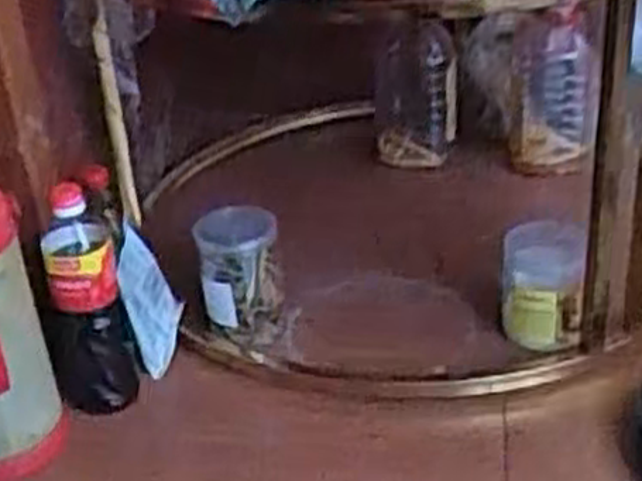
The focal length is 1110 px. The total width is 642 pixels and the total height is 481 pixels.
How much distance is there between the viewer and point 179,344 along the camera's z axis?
1.294 meters

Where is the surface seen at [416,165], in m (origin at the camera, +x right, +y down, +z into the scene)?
(0.146, -0.115, 1.720)

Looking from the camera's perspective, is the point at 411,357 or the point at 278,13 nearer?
the point at 278,13

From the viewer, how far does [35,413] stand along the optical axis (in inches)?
44.00

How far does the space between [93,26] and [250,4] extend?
10.82 inches

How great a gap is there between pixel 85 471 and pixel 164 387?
0.154 meters

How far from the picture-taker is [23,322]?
1100mm

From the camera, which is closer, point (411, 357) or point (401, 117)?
point (411, 357)

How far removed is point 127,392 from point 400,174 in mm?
685

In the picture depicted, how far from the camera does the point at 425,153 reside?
5.591 feet

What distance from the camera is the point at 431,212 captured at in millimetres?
1779

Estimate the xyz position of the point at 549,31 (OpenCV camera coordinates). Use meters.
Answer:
(0.323, -0.296, 1.607)

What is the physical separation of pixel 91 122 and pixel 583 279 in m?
0.647

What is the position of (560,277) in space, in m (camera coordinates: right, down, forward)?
(0.266, 0.041, 1.254)

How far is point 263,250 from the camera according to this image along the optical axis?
1.268m

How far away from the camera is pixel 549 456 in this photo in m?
1.147

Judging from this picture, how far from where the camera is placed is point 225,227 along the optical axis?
1.258 meters

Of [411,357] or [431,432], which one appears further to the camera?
[411,357]

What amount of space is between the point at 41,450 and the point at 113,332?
0.144 metres

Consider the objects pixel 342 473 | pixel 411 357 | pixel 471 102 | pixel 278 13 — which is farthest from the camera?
pixel 471 102

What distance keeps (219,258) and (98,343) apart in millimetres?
182

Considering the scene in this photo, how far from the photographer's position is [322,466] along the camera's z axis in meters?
1.147

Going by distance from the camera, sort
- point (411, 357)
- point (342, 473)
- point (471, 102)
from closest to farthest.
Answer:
point (342, 473)
point (411, 357)
point (471, 102)
